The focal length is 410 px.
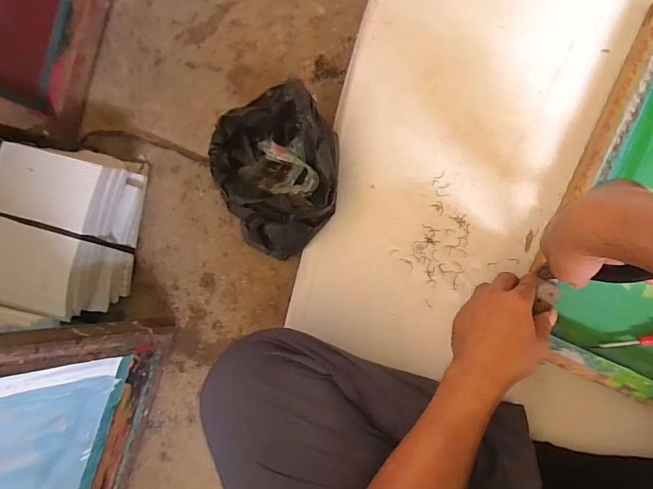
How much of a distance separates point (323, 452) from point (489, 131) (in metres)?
0.417

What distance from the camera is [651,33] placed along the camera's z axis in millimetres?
443

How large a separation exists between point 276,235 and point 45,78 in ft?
1.223

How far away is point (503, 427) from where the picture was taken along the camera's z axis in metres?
0.447

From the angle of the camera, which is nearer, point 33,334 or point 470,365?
point 470,365

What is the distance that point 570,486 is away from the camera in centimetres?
50.1

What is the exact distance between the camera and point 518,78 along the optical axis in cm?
50.3

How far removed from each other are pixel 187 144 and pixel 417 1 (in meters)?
0.363

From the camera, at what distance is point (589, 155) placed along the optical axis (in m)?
0.462

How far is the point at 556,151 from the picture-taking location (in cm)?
48.9

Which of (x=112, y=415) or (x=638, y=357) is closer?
(x=638, y=357)

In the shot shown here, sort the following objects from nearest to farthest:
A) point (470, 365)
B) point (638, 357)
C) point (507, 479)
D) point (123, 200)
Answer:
point (470, 365) < point (507, 479) < point (638, 357) < point (123, 200)

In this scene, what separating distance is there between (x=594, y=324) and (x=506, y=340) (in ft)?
0.635

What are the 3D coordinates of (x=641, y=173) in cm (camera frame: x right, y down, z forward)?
(39.2, -8.8, 47.5)

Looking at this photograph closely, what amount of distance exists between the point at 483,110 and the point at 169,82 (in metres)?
0.431

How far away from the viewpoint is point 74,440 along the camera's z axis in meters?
0.548

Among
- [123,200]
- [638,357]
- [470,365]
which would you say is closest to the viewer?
[470,365]

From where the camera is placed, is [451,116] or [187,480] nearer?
[451,116]

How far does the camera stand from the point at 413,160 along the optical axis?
1.693ft

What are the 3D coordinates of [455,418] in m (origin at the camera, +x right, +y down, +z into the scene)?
(0.117, 0.157, 0.361)

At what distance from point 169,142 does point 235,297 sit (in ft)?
0.787

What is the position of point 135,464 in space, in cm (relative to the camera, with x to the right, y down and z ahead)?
(-26.5, 30.9, 60.0)

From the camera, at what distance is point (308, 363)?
1.352ft
